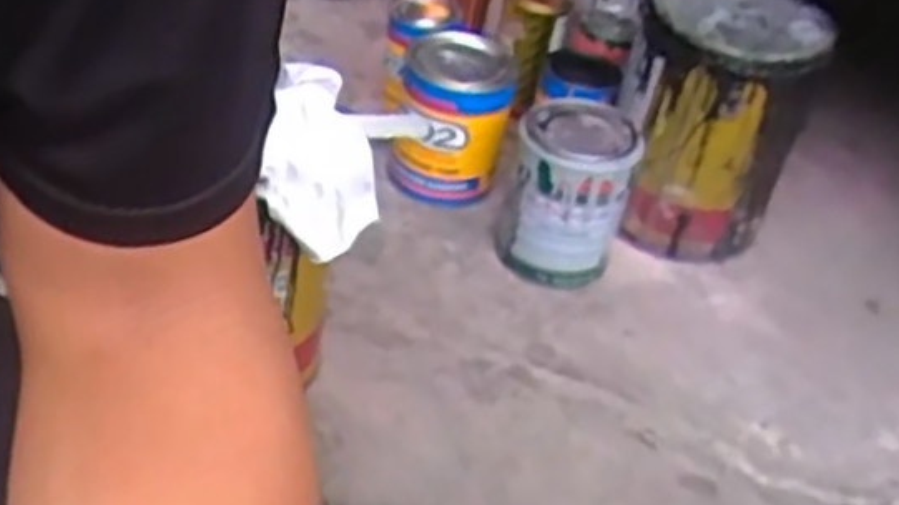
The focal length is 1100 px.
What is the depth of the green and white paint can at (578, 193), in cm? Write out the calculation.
Endpoints: (598, 101), (538, 282)
Real span ≈ 16.7 cm
Span in pixels = √((598 - 538)² + (282 - 101)²) = 191 px
Distance = focal length × real span / span in pixels = 1100 × 16.7 / 191 = 96.2 cm
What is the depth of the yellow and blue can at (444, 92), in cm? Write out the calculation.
Endpoints: (469, 31), (428, 202)
Real span ≈ 16.8 cm
Span in pixels = √((469 - 428)² + (202 - 31)²) = 176 px
Distance = focal length × real span / span in pixels = 1100 × 16.8 / 176 = 105.0 cm
